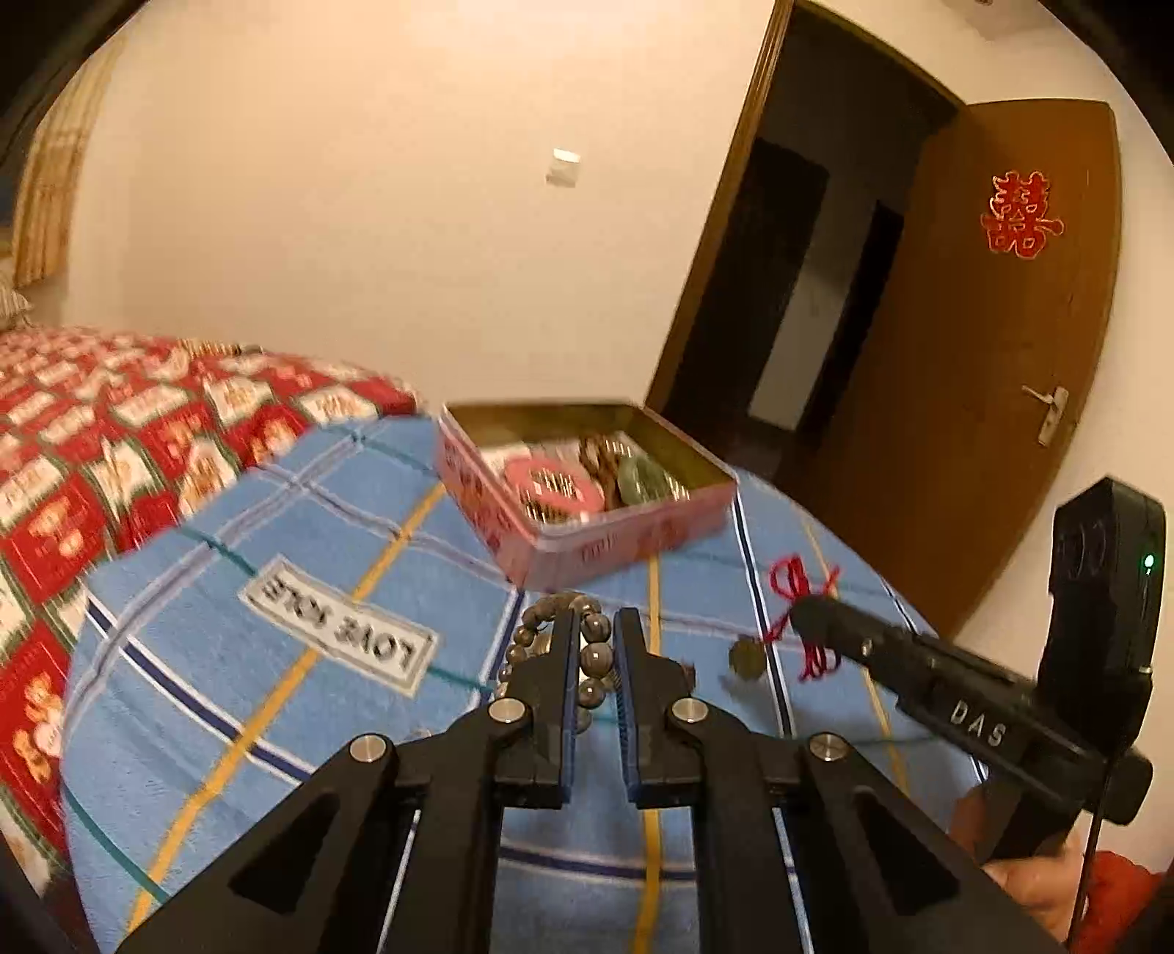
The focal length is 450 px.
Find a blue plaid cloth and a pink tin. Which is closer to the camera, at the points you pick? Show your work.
Blue plaid cloth: pixel (218, 664), depth ≈ 13.0 cm
Pink tin: pixel (536, 555), depth ≈ 23.6 cm
Comparison: 13.0 < 23.6
Closer: blue plaid cloth
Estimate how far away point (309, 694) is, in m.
0.15
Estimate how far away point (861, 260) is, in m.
2.46
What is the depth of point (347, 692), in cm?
15.7
